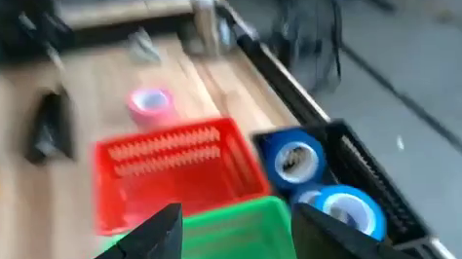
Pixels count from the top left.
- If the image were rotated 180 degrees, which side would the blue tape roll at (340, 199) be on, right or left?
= left
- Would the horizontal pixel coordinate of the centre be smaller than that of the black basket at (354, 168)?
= yes
